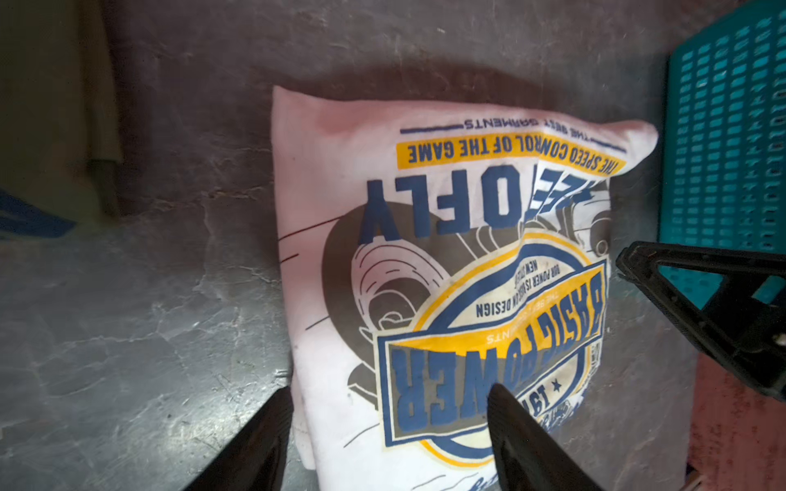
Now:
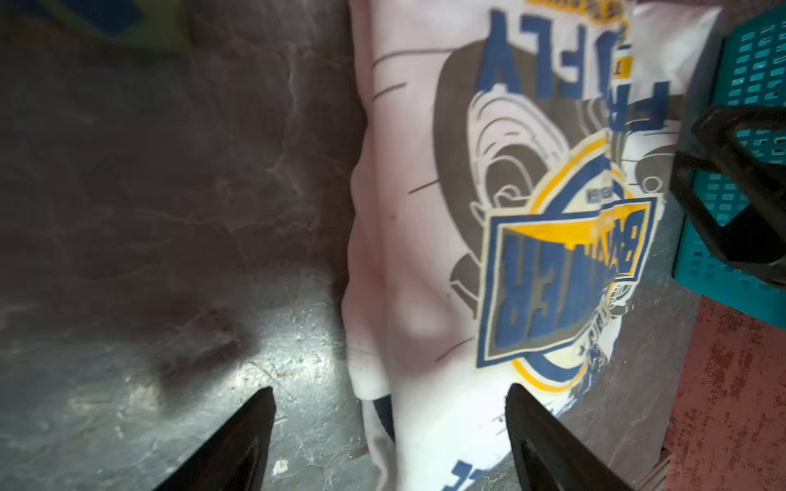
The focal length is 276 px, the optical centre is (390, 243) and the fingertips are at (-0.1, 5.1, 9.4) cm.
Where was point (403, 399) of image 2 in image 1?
[324, 474]
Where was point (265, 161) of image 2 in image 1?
[191, 282]
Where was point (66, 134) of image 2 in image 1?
[35, 298]
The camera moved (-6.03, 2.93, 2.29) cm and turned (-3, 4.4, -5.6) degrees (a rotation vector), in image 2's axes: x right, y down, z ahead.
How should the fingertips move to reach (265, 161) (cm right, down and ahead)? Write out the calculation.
In image 1: (191, 282)
Lens distortion: small
Corrected for the turn = (191, 282) rotated by (3, -4.4, 5.6) degrees = (155, 248)
Parallax in x = 155 - 265 = -110 px
Pixels from centre = 155 - 390 = -235 px
Depth = (focal length * move right - pixels from centre * move ahead) / parallax = (276 * (-6.03) - (-235) * 2.29) / (-110) = (-1664.28 - (-538.15)) / (-110) = -1126.13 / (-110) = 10.2 cm
Right of the camera ≈ -4.6 cm
Down from the camera ≈ -2.8 cm
From the fingertips = (right, down, depth) - fingertips = (-4.6, -2.8, 10.2) - (-0.1, 5.1, 9.4) = (-4.5, -7.9, 0.8) cm
Between the fingers? no
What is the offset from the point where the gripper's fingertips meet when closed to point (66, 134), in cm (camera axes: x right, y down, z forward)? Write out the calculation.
In image 1: (35, 298)
Lens distortion: small, but non-square pixels can throw off triangulation
Depth ≈ 7.7 cm
Right of the camera ≈ -9.1 cm
Down from the camera ≈ -2.9 cm
From the fingertips = (right, down, depth) - fingertips = (-9.1, -2.9, 7.7) - (-0.1, 5.1, 9.4) = (-9.0, -8.0, -1.7) cm
Between the fingers? no
